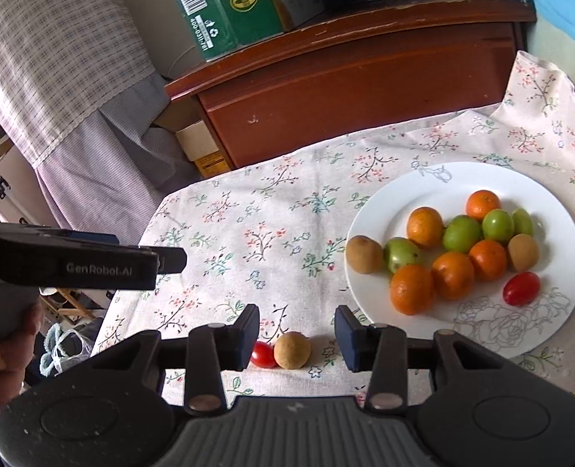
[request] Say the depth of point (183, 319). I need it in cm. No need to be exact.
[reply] 29
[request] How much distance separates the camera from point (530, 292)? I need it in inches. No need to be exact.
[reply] 6
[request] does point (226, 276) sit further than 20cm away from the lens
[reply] Yep
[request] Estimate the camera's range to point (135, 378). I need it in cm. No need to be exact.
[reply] 6
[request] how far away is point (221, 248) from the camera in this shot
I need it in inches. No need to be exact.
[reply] 13
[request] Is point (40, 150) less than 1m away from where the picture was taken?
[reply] Yep
